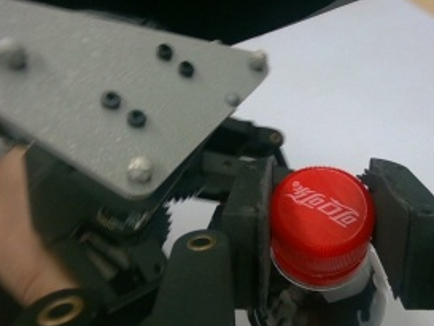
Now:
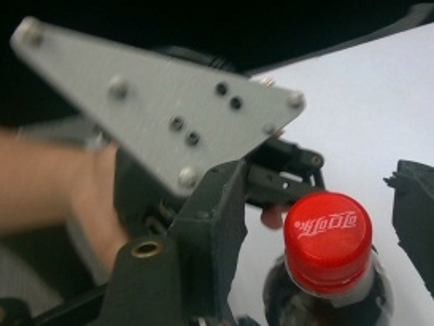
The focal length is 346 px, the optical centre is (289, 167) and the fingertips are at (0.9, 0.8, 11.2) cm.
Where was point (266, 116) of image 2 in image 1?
[227, 84]
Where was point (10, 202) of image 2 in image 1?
out of view
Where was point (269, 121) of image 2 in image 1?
[231, 90]
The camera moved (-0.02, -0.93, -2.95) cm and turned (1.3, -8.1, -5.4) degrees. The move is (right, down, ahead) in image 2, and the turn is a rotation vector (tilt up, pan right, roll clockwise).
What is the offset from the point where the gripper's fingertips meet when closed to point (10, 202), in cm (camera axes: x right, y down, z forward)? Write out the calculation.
Same point in image 1: out of view, so can't triangulate
Depth ≈ 25.5 cm
Right of the camera ≈ -20.8 cm
Down from the camera ≈ 2.6 cm
From the fingertips = (right, down, depth) - fingertips = (-20.8, 2.6, 25.5) - (0.9, 0.8, 11.2) = (-21.7, 1.8, 14.3) cm
If I closed now, would that point be between the fingertips? no
